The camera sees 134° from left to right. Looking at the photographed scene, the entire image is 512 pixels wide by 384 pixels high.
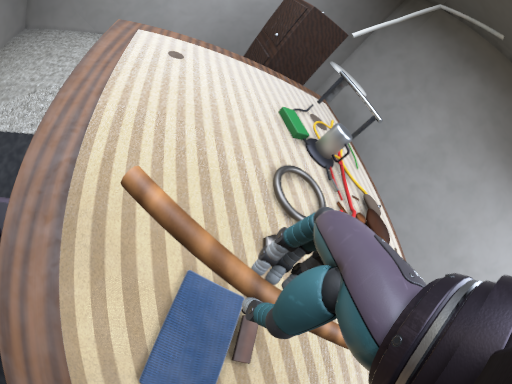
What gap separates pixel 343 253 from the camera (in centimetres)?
9.2

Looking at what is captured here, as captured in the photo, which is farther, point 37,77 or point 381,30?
point 381,30

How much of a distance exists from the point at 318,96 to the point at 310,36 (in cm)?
46.6

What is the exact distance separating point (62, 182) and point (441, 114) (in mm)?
2785

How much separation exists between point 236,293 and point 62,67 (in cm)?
218.5

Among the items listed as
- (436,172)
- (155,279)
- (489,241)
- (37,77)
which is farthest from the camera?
(436,172)

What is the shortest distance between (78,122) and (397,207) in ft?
8.52

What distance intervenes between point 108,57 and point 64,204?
55.0cm

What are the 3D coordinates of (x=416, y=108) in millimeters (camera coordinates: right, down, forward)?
(1797, -935, 1867)

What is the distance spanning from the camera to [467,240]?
134.1 cm

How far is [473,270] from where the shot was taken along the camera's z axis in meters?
1.23

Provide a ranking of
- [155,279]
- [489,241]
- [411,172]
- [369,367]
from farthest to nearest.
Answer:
[411,172] → [489,241] → [155,279] → [369,367]

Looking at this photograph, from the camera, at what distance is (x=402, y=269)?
0.07 meters

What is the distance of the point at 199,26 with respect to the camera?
194.1 cm

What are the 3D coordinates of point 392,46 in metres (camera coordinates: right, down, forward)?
(1.795, -1.914, 2.035)

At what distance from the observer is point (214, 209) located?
45.8 cm

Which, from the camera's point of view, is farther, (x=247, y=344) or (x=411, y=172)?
(x=411, y=172)

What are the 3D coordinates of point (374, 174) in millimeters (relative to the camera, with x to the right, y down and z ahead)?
(1400, -207, 2323)

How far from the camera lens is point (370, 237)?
0.10 m

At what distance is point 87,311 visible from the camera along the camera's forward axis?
0.23m

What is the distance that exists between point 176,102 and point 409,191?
2.33 metres

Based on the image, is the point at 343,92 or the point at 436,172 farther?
the point at 343,92

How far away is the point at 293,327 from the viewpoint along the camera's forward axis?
96mm
